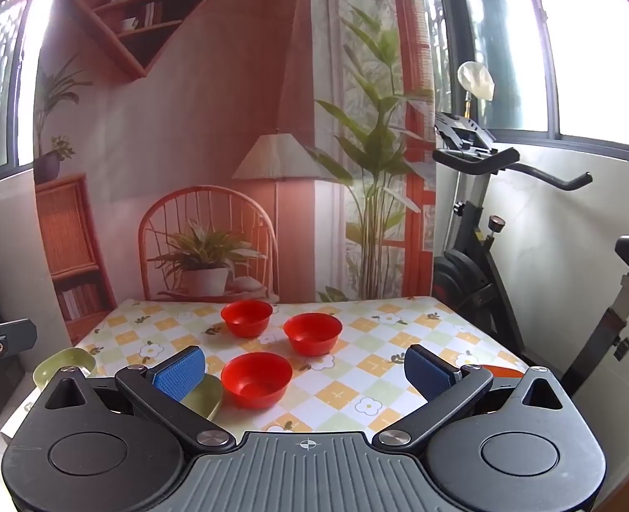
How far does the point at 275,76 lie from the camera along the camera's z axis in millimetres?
733

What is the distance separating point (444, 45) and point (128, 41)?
4.589 ft

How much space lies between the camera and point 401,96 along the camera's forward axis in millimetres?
820

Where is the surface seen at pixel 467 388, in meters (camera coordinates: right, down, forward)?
(0.044, 0.036, 0.073)

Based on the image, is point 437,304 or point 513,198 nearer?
point 437,304

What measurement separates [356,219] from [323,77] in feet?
1.405

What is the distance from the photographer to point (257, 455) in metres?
0.050

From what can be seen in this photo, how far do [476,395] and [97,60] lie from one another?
103.1 centimetres

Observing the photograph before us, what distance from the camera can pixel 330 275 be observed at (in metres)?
0.953

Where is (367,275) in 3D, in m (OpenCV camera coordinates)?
(0.169, 0.060, 0.965)

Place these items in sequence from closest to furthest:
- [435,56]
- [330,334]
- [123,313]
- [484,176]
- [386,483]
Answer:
[386,483]
[330,334]
[123,313]
[484,176]
[435,56]

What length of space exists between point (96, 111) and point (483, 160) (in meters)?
0.993

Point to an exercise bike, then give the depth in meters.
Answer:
(484, 243), 0.868 meters

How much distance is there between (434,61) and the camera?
120.8cm

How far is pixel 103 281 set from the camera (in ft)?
2.657

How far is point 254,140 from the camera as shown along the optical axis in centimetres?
77.8

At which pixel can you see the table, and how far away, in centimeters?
(401, 338), 64.4 centimeters

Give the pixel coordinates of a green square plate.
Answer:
(205,396)

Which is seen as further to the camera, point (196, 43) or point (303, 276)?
point (303, 276)

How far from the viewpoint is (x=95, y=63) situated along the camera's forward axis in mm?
582

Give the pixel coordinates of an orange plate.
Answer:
(502, 372)
